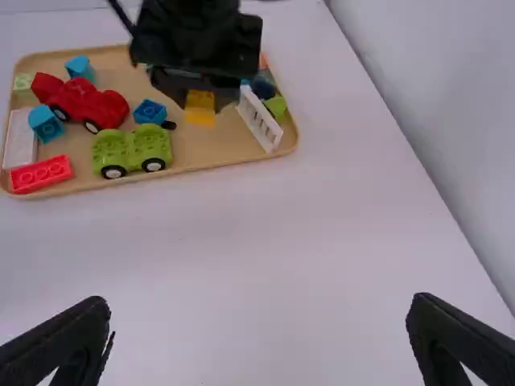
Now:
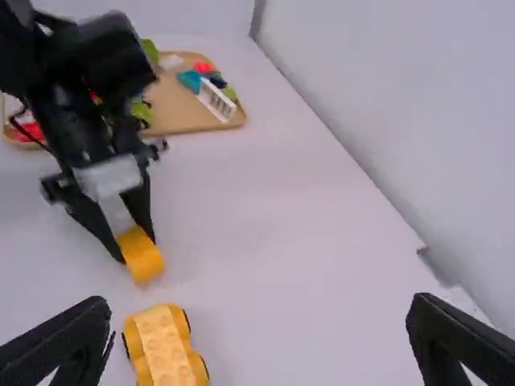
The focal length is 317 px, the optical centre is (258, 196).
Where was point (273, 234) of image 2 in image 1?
[310, 338]
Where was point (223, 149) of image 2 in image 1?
[260, 193]
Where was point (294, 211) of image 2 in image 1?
[345, 298]
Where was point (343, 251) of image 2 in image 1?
[408, 372]
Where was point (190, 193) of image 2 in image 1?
[208, 267]
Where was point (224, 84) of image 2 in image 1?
[272, 90]
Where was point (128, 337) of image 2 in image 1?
out of view
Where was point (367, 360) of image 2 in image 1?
out of view
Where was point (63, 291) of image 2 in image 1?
out of view
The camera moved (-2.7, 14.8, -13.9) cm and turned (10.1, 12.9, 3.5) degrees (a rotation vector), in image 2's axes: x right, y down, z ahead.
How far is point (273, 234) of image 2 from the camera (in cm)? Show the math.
Match in image 1: (310, 338)
Lens distortion: small
Without the rotation = (310, 338) rotated by (-10.1, -12.9, -3.5) degrees = (251, 407)
Disparity in y = 407 - 234 = 173 px
Pixels from centre = 407 - 196 = 211 px
Depth = (focal length · move down - pixels from centre · move ahead) / disparity = (317 · 14.8 - 211 · (-13.9)) / 173 = (4691.6 - (-2932.9)) / 173 = 7624.5 / 173 = 44.1 cm
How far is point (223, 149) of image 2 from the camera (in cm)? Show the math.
Match in image 1: (260, 193)
Lens distortion: small
Without the rotation = (260, 193) rotated by (-10.1, -12.9, -3.5) degrees = (188, 252)
Disparity in y = 252 - 149 = 103 px
Pixels from centre = 252 - 196 = 56 px
Depth = (focal length · move down - pixels from centre · move ahead) / disparity = (317 · 14.8 - 56 · (-13.9)) / 103 = (4691.6 - (-778.4)) / 103 = 5470 / 103 = 53.1 cm
